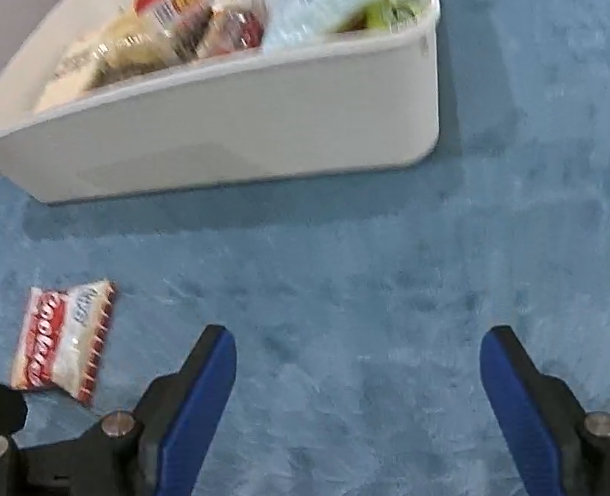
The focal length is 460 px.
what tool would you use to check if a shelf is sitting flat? a spirit level
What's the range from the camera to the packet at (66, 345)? ~21.5 centimetres
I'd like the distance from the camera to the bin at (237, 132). ~21.1 centimetres
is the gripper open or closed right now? it's open
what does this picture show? a gripper with blue pads reaches over a blue surface, with a small red and cream packet on the left and a white container of wrapped items at the top.
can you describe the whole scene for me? a pale, whitish container filled with colourful wrapped packets sits at the top of a mottled blue surface. a single red and cream packet lies outside it on the left. two dark gripper fingers with blue inner pads come in from the bottom, with nothing between them.
